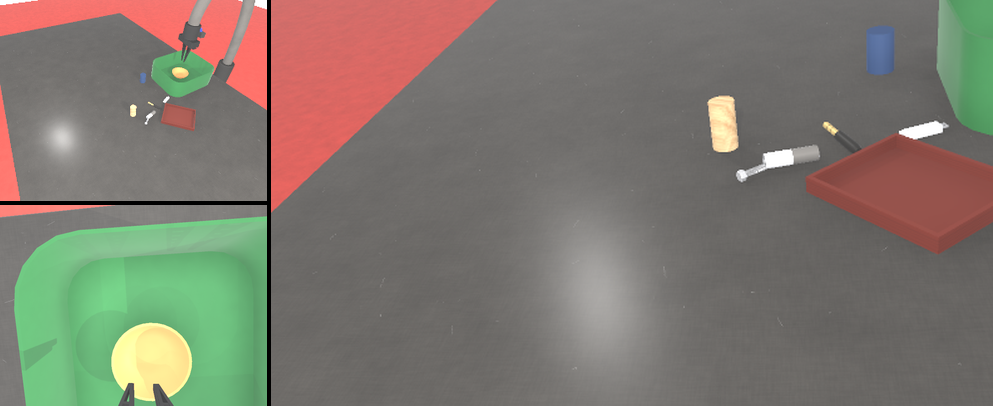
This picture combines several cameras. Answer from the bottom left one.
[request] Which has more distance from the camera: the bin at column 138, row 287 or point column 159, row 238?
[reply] bin at column 138, row 287
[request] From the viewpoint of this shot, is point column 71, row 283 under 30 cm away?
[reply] yes
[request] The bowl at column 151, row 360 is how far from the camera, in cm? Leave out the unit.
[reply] 20.8
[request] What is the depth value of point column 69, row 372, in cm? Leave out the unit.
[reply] 20.0
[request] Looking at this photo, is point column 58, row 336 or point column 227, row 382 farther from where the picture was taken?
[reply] point column 227, row 382
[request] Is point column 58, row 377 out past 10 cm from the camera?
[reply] yes
